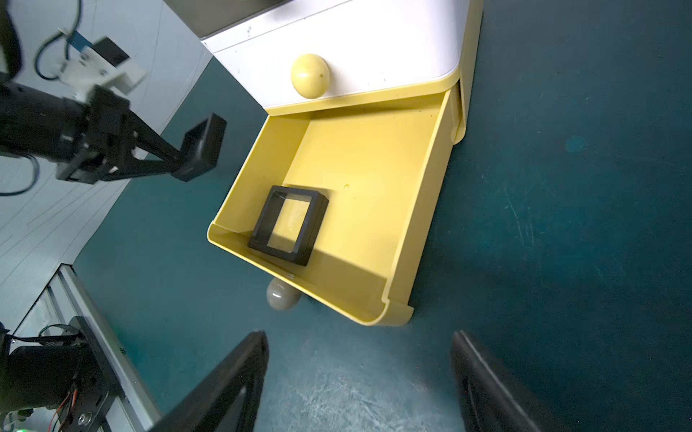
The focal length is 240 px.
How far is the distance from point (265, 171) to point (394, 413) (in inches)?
9.68

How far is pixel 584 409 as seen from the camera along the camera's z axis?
0.134m

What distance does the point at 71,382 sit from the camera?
29.9 cm

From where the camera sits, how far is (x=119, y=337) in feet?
1.059

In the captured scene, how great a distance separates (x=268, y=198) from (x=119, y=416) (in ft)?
0.907

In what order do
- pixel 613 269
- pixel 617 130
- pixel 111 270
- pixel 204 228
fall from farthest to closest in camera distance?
pixel 111 270 → pixel 204 228 → pixel 617 130 → pixel 613 269

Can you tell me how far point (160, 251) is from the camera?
36.3 cm

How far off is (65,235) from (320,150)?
1.916 feet

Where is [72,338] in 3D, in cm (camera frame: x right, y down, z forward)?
(-39.3, 16.7, 34.5)

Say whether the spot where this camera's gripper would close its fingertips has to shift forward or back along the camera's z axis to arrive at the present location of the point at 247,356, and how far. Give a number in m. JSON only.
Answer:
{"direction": "back", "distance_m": 0.019}

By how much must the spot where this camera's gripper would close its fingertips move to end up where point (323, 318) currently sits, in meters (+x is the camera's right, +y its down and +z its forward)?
(-0.027, 0.036, 0.122)

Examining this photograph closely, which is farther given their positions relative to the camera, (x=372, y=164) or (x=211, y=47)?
(x=372, y=164)

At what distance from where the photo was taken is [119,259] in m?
0.403

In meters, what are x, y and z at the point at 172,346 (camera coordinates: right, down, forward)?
(-0.200, 0.141, 0.276)

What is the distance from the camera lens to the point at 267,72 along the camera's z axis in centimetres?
20.3

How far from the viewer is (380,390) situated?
0.177 metres

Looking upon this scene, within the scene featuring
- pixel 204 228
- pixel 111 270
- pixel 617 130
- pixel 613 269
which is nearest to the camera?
pixel 613 269

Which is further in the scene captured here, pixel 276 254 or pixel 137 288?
pixel 137 288

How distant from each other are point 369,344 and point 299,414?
0.076 metres

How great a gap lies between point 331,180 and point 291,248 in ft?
0.270

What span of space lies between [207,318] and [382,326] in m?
0.203

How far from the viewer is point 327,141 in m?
0.301

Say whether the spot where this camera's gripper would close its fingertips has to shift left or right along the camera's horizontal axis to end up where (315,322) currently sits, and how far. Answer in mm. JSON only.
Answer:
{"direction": "left", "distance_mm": 34}

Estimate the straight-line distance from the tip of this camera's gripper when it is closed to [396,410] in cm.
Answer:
11.0

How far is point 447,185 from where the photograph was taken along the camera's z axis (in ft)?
0.722

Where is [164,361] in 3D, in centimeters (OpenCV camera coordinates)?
(-20.6, 15.5, 27.2)

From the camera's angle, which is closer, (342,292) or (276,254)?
(342,292)
